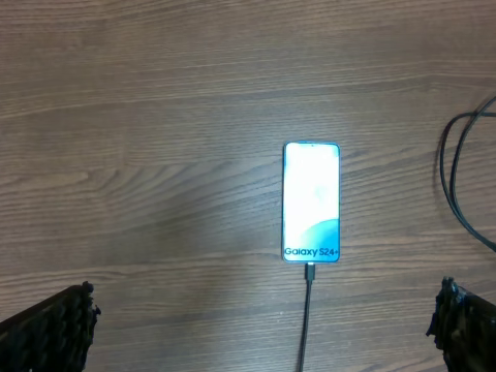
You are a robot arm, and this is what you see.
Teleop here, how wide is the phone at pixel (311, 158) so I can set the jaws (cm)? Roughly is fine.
Approximately 7 cm
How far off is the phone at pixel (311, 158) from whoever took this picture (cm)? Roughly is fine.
Approximately 45 cm
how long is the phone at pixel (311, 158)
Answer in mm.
Approximately 158 mm
